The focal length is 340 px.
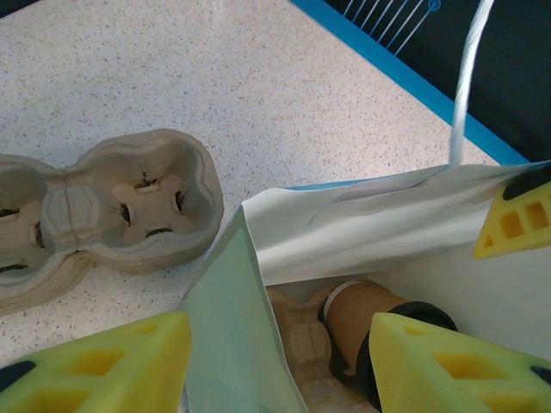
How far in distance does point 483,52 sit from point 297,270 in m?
0.460

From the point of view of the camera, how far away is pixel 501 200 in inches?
5.77

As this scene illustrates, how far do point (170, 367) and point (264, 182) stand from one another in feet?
1.066

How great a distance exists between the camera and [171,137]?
0.902 feet

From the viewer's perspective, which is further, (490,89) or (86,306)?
(490,89)

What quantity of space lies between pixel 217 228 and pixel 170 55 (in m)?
0.283

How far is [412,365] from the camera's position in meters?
0.065

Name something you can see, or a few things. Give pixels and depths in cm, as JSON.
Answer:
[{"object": "desk", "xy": [285, 77], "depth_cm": 46.8}]

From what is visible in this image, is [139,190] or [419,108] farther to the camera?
[419,108]

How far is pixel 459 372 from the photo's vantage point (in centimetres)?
7.0

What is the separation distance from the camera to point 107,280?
31.1cm

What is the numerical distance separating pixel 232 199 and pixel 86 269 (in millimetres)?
164

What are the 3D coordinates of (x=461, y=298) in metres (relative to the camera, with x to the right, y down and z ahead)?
(0.144, 0.072, 0.256)

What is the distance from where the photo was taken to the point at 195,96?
1.361 feet

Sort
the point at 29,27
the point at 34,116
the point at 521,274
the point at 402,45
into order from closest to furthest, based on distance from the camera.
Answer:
the point at 521,274
the point at 34,116
the point at 29,27
the point at 402,45

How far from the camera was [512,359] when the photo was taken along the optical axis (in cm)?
6.4

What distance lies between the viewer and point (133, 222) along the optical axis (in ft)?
0.928

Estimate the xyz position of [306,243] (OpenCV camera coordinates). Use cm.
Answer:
(1.7, 2.1, 18.6)
